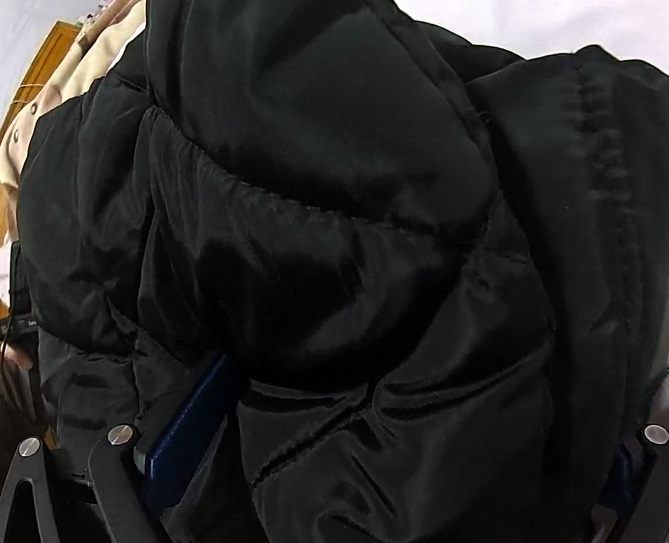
Give the depth of the beige blanket seen at column 102, row 43 relative to the camera.
1: 1278 mm
2: 687 mm
3: 2375 mm
4: 370 mm
2
How far away does the point at column 621, row 22 sit from the point where this was shot?
1: 117 mm
2: 48 mm
3: 181 mm
4: 75 mm
4
depth from camera for the point at column 340, row 144
1: 139 mm
2: 64 mm
2
I'd like the distance from the camera to the point at column 294, row 218.
1: 70 mm
2: 15 mm
3: 33 mm
1
What's the distance to the point at column 371, row 137 from the camera position?
1: 37 mm
2: 62 mm
2
Find the distance between the point at column 601, row 7 and the camera.
1: 388 mm
2: 80 mm
3: 177 mm
4: 854 mm
2
